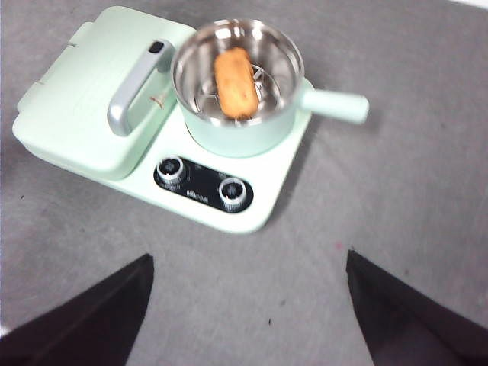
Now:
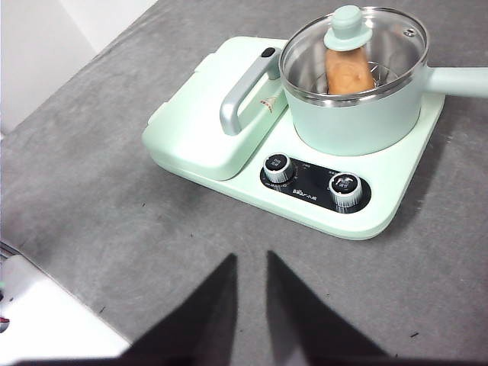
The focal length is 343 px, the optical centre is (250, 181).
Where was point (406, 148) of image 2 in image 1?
[282, 152]
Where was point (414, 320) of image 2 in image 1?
[282, 292]
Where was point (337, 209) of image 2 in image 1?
[225, 209]
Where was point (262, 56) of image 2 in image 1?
[150, 50]
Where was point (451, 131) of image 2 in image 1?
[317, 129]
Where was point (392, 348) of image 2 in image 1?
[266, 316]
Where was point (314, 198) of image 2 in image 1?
[206, 199]
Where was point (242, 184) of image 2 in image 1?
[135, 183]
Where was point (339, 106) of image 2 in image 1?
[228, 125]
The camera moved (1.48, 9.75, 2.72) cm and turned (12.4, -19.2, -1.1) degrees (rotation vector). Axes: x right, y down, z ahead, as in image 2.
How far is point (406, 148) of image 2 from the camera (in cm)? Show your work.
Same point in image 1: (282, 152)
Lens distortion: small
Without the rotation = (282, 152) rotated by (-12.4, 19.2, 1.1) degrees = (407, 230)
Disparity in y = 230 − 148 = 82 px
Pixels from centre = 230 − 181 = 49 px
Depth = (focal length × move down − pixels from centre × move ahead) / disparity = (343 × 9.75 − 49 × 2.72) / 82 = (3344.25 − 133.28) / 82 = 3210.97 / 82 = 39.2 cm
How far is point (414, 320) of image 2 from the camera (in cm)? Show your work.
Same point in image 1: (282, 292)
Lens distortion: small
Without the rotation = (282, 292) rotated by (-12.4, 19.2, 1.1) degrees = (414, 401)
Disparity in y = 401 − 320 = 81 px
Pixels from centre = 401 − 181 = 220 px
Depth = (focal length × move down − pixels from centre × move ahead) / disparity = (343 × 9.75 − 220 × 2.72) / 81 = (3344.25 − 598.4) / 81 = 2745.85 / 81 = 33.9 cm
